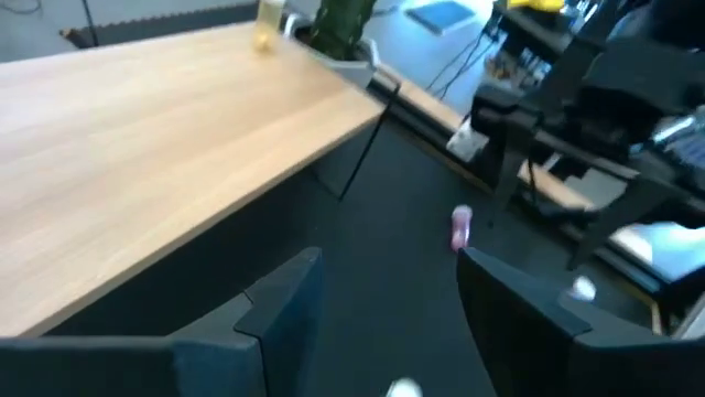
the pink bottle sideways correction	Right 14.5 centimetres
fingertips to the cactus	Left 4.2 centimetres / up 9.0 centimetres / forward 40.6 centimetres
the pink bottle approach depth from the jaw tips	39.3 centimetres
